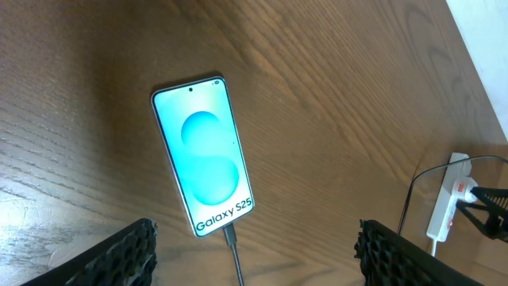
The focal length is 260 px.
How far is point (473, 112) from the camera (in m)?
0.641
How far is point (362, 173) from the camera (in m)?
0.402
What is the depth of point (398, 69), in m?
0.422
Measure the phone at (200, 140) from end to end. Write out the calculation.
Real size ≈ 14.5 cm
Opposite edges: (186, 83), (222, 226)
Apparent size = √((222 - 186)² + (226 - 83)²) = 147 px
